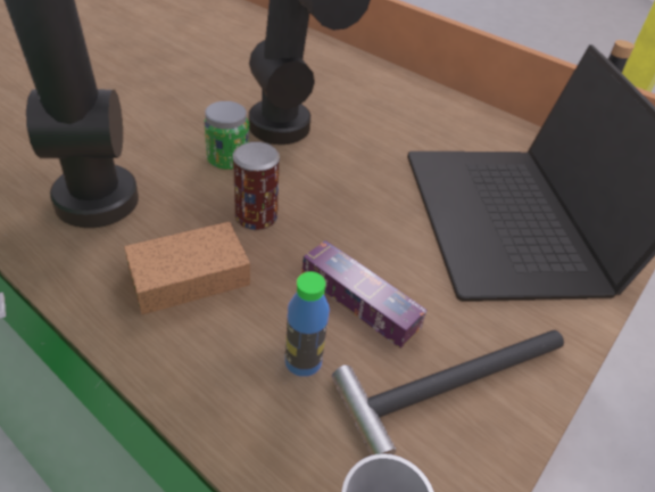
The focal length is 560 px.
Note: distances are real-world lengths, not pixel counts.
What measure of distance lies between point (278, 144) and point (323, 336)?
18.97 inches

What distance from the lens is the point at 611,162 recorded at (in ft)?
2.76

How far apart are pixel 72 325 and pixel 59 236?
17.1cm

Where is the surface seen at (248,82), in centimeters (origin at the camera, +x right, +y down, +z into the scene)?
(-16.9, -34.7, 118.0)

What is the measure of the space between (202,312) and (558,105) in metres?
0.70

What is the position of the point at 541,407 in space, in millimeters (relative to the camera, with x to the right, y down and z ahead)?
(256, 192, 681)

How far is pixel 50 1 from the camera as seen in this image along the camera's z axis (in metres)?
0.60

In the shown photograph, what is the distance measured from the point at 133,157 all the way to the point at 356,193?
1.280 feet

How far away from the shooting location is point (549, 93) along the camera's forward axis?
113.5cm

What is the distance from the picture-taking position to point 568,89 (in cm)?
95.6

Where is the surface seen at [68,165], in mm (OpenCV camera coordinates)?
(-364, -113, 777)

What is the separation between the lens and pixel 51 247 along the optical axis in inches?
31.27

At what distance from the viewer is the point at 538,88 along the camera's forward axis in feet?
3.75

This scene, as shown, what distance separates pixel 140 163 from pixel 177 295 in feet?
1.08

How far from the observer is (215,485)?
58.0 centimetres

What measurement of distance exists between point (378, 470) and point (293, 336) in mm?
175

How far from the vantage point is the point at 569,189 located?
0.93m

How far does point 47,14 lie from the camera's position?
23.98 inches
